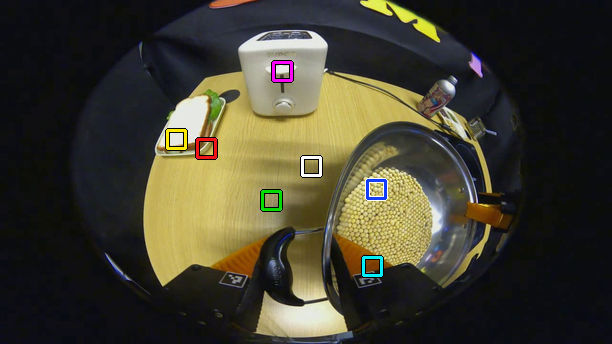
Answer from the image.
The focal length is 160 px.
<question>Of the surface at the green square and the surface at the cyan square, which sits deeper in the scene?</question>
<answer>the surface at the green square</answer>
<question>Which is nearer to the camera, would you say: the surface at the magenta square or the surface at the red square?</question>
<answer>the surface at the magenta square</answer>
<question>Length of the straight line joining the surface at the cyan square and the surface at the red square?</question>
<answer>approx. 0.244 meters</answer>
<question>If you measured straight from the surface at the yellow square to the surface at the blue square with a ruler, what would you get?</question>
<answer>approx. 0.298 meters</answer>
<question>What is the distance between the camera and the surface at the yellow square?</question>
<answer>approx. 0.161 meters</answer>
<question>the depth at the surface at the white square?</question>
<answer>approx. 0.197 meters</answer>
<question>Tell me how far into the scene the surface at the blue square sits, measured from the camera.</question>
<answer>approx. 0.187 meters</answer>
